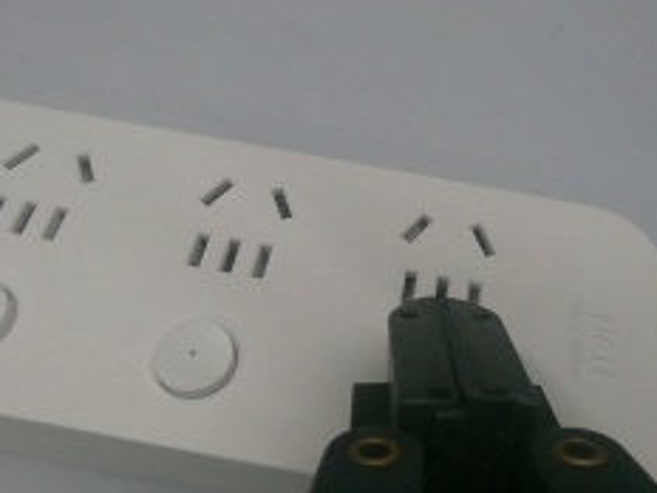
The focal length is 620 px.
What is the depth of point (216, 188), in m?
0.128
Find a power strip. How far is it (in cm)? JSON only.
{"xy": [80, 290], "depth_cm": 11.5}
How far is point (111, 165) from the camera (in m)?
0.128
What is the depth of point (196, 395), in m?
0.107
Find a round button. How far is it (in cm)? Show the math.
Position in the image: (196, 349)
Edges: (154, 359), (236, 359)
Size in pixels = 236 - 154 = 82 px
Actual size ≈ 1.4 cm
Distance = focal length × actual size / size in pixels = 620 × 1.4 / 82 = 10.6 cm
